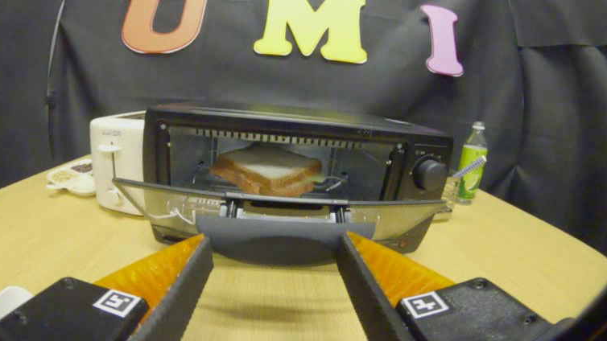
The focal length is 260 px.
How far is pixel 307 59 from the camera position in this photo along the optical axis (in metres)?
0.713

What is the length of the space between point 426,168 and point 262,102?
0.569m

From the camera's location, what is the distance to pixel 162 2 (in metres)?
0.592

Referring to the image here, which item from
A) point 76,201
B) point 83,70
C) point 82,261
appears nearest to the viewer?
point 82,261

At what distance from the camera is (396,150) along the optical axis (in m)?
0.268

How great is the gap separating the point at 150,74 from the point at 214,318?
0.751 metres

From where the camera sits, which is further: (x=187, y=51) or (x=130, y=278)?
(x=187, y=51)

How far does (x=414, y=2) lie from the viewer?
70.2cm

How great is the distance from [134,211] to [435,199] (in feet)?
1.351

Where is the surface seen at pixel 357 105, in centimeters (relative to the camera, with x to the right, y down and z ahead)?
(16.4, -21.6, 75.0)

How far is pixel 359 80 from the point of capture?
2.421ft

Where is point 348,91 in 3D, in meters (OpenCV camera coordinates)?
(0.136, -0.265, 0.741)

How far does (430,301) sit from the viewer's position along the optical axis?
75 millimetres

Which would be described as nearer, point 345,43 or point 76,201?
point 76,201

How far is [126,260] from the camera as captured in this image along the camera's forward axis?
24.2cm

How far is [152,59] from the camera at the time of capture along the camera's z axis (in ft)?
2.061

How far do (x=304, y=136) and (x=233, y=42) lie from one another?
61.3cm
